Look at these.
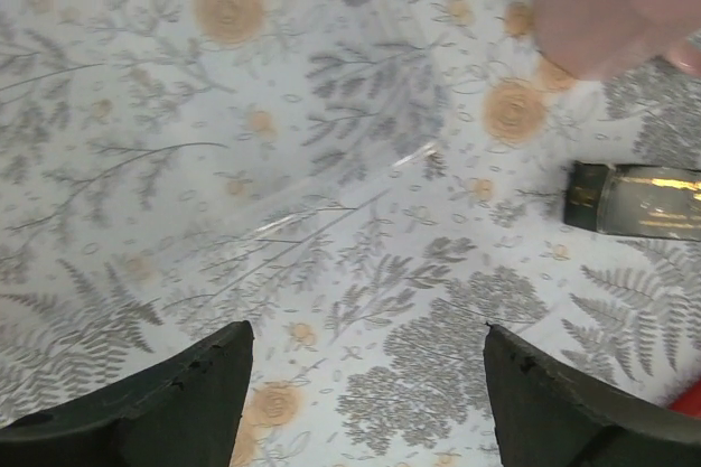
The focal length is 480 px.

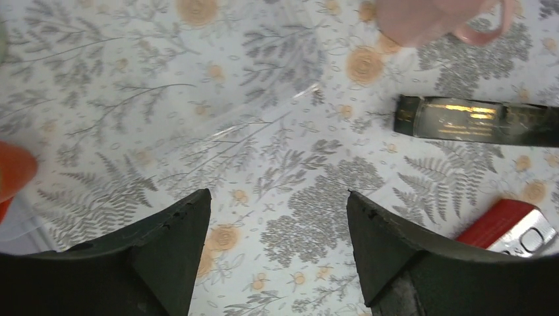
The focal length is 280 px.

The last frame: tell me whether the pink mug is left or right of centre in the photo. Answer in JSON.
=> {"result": "right"}
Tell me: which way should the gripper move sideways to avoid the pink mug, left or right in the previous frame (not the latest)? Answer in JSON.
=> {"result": "left"}
